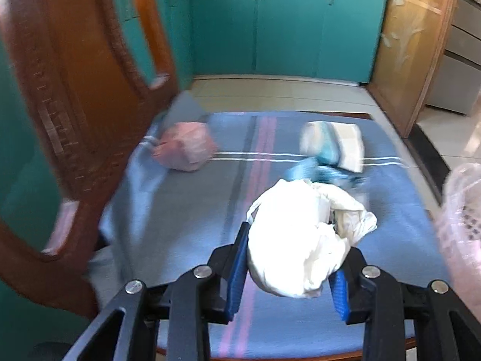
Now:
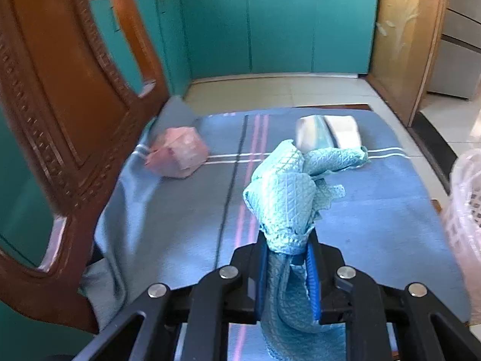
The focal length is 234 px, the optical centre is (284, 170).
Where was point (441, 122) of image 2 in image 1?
[437, 135]
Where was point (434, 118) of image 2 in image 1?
[430, 131]
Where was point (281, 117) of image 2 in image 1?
[287, 120]
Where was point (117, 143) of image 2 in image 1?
[129, 132]
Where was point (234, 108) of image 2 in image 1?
[237, 106]
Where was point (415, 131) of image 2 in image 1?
[411, 142]
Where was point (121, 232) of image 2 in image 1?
[126, 221]
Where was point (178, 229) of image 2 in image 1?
[184, 220]
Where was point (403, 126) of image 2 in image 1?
[400, 137]
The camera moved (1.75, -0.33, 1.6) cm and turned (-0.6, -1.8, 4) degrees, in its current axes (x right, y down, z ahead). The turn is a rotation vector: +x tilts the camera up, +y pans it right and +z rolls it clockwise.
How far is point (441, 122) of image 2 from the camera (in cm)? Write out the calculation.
In image 1: (437, 135)
Lens distortion: too large to triangulate
Depth ≈ 126.0 cm
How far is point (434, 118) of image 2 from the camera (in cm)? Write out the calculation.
In image 1: (430, 131)
Lens distortion: too large to triangulate
Depth ≈ 128.8 cm
